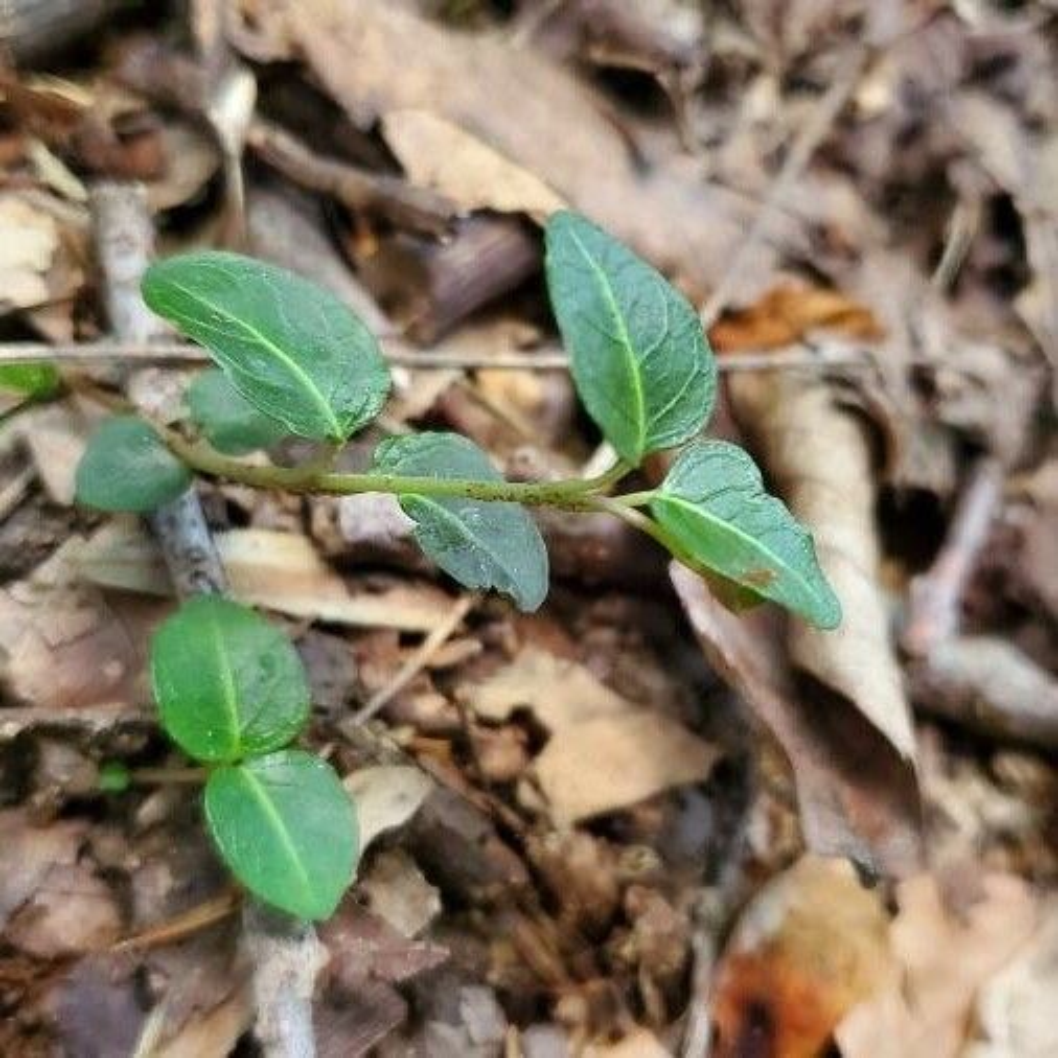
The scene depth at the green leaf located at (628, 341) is 5.9 inches.
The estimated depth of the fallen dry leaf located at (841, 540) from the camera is 7.3 inches.
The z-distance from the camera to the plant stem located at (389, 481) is 5.8 inches.
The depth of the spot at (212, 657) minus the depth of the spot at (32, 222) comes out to -1.0 inches.
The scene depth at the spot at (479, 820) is 6.6 inches.
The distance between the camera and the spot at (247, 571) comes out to 6.8 inches.
